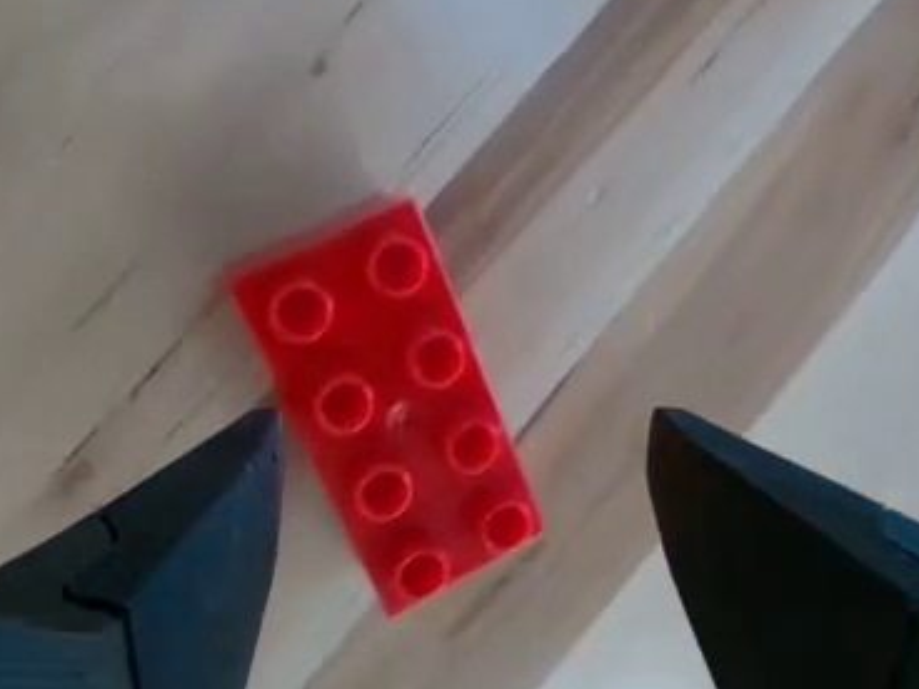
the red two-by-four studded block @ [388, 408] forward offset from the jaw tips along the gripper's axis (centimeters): 2.0
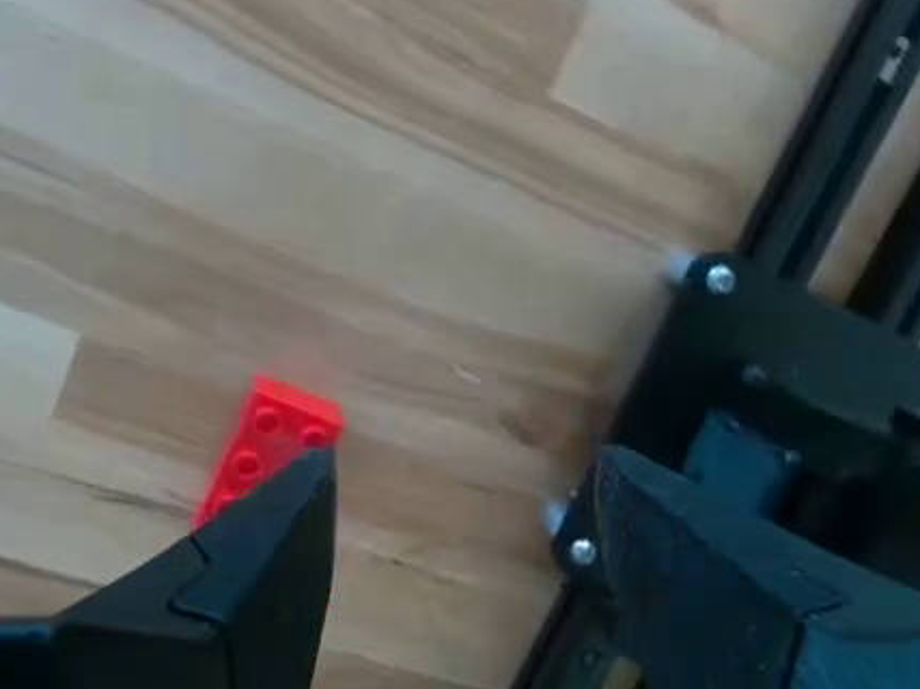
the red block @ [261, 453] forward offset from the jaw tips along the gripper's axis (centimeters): 12.2
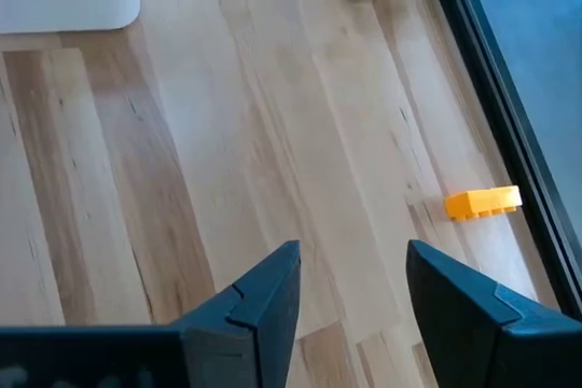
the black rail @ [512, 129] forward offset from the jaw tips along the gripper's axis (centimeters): 27.5
